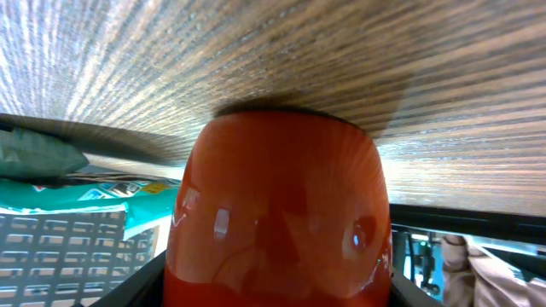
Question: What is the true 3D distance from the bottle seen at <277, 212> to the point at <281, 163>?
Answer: around 1.1 cm

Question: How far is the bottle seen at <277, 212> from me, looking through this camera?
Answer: around 6.0 cm

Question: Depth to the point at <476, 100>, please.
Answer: around 4.8 cm

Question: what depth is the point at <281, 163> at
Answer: around 6.2 cm

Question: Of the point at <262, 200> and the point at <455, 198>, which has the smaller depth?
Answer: the point at <262, 200>

